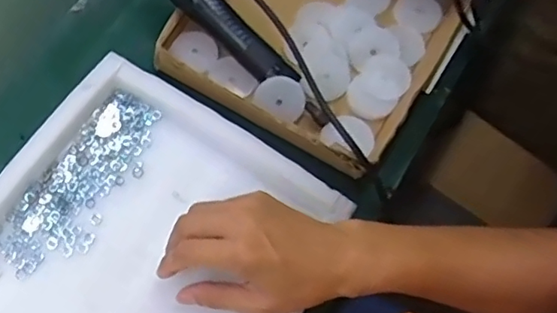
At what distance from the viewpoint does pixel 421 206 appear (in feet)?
3.72

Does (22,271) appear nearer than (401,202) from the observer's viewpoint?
Yes

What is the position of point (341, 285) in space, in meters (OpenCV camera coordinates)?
(0.046, 0.103, 0.459)

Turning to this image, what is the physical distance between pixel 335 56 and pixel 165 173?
23.3cm

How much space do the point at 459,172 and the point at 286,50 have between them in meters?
0.68

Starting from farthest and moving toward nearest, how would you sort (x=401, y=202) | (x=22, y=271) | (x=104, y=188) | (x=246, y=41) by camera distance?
(x=401, y=202) → (x=246, y=41) → (x=104, y=188) → (x=22, y=271)

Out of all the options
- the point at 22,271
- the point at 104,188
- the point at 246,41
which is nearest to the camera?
the point at 22,271

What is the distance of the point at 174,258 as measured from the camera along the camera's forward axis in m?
0.45

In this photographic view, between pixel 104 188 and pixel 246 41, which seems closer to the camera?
pixel 104 188

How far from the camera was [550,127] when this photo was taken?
1115 mm

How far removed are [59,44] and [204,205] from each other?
0.28 meters

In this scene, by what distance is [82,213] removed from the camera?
19.48 inches

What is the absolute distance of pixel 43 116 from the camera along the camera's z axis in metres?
0.55

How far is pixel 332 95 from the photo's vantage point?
62.1 centimetres

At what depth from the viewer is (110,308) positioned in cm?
47.2

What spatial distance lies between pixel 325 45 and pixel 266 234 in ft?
0.91

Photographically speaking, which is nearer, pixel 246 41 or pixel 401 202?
pixel 246 41

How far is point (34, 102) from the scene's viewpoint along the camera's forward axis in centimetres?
55.3

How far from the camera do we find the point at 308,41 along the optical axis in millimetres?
639

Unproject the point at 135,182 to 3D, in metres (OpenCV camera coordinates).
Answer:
(-0.141, 0.025, 0.521)

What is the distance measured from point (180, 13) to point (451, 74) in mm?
299

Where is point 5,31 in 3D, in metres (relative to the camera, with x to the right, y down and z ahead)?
(-0.310, -0.144, 0.577)
